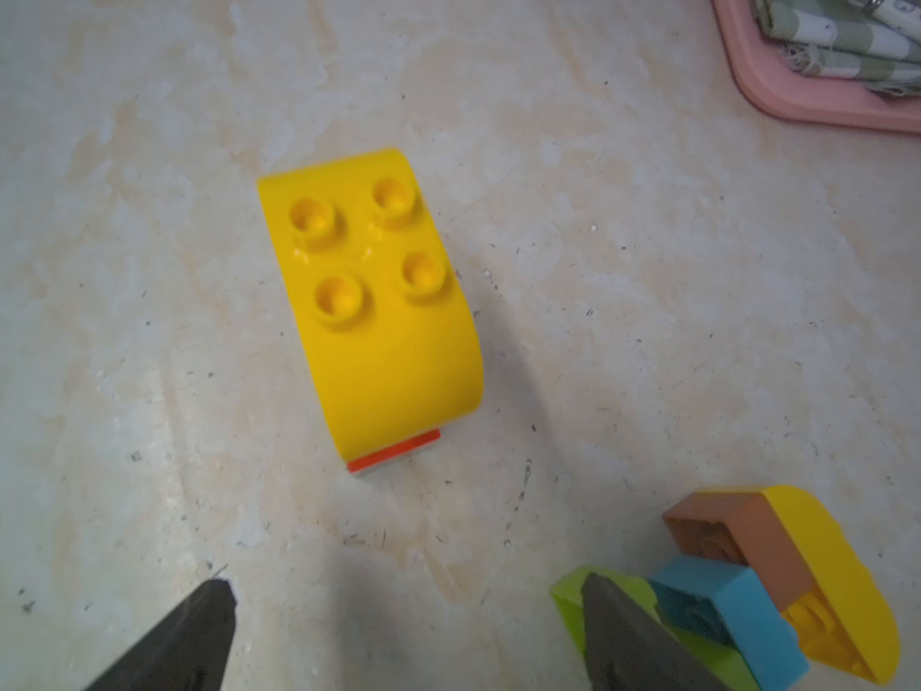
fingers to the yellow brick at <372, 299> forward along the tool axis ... 0.008 m
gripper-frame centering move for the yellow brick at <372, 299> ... 0.008 m left, then 0.066 m up
